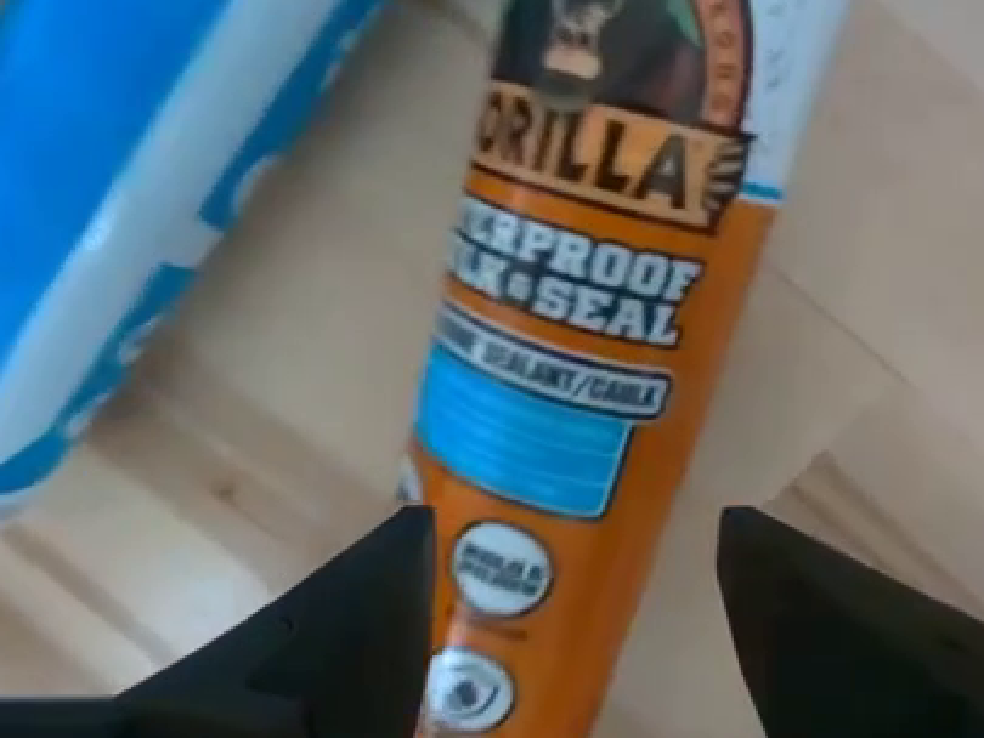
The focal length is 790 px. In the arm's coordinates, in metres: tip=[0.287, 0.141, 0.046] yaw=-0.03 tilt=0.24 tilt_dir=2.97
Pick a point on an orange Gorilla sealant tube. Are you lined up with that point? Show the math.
Orange Gorilla sealant tube: at (560, 372)
Going straight down, the gripper lands at: (590, 493)
Gap right in the image ≈ -0.006 m
Gap up in the image ≈ 0.019 m
Image right, in the arm's axes = (cos(yaw), sin(yaw)) = (cos(-0.03), sin(-0.03)) = (1.000, -0.030)
Image up, in the arm's axes = (-sin(yaw), cos(yaw)) = (0.030, 1.000)
Move = gap right · image right + gap up · image up = -0.006 · (1.000, -0.030) + 0.019 · (0.030, 1.000) = (-0.005, 0.019) m
New position = tip + move = (0.287, 0.141) + (-0.005, 0.019) = (0.282, 0.160) m
Length of the move = √((-0.005)² + 0.019²) = 0.01965 m
Lined up (within 0.02 m)? 0.01965 < 0.02, so yes
